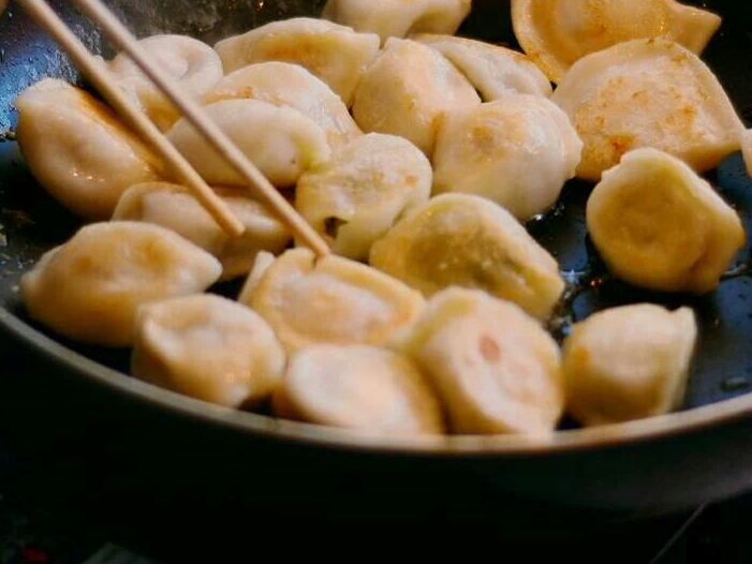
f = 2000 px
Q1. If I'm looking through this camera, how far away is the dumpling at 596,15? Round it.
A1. Approximately 61 centimetres.

